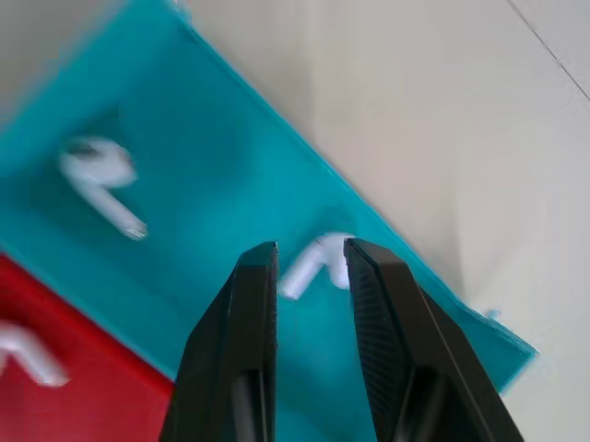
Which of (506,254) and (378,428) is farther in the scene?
(506,254)

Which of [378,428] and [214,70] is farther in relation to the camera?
[214,70]

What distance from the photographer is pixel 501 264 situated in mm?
172

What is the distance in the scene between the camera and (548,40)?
160mm

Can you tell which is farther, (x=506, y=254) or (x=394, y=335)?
(x=506, y=254)

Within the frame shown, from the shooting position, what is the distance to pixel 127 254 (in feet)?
0.445

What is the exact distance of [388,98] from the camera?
0.156 meters

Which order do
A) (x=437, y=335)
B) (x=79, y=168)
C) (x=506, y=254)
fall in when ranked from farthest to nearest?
(x=506, y=254) > (x=79, y=168) > (x=437, y=335)

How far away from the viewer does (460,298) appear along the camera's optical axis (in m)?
0.168

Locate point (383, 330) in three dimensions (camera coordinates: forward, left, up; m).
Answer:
(0.068, -0.017, -0.020)

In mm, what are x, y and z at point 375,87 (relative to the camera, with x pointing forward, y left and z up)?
(154, -37, 57)

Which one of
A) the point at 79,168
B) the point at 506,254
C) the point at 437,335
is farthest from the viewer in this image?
the point at 506,254

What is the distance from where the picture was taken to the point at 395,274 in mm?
73

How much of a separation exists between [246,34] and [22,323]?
13.8 cm

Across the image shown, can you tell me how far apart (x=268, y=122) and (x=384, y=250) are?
7.9cm

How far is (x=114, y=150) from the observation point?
12.3 centimetres

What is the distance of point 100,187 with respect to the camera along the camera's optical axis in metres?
0.127

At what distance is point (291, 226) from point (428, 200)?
0.064 m

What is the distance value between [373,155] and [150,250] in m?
0.099

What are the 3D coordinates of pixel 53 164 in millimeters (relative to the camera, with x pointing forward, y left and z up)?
(127, 83, 20)

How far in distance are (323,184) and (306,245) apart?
26 mm

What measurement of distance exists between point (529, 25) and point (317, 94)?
0.099 meters

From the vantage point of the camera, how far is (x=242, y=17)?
0.138 metres
